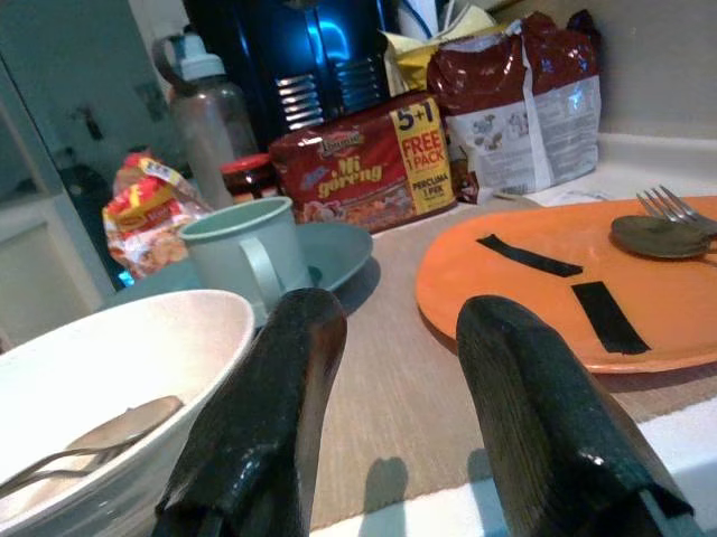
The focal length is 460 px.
what depth is point (221,344) at approx. 8.6 in
Please tell me the depth of the spoon at (102,430) as seen from the camera. approx. 8.3 in
Estimate the camera's range to point (380,285). approx. 13.8 in
I'd like the distance from the camera to point (615,141). approx. 18.0 in
Does the camera see point (691,220) at a greater distance than point (340,455)? Reply YES or NO. YES
How much distance separates the camera from point (521,79)? approx. 17.1 in
Depth estimate for point (517,212), please. approx. 14.8 in
Measure how far the spoon at (102,430) and point (615,141) are from each other. approx. 19.4 in
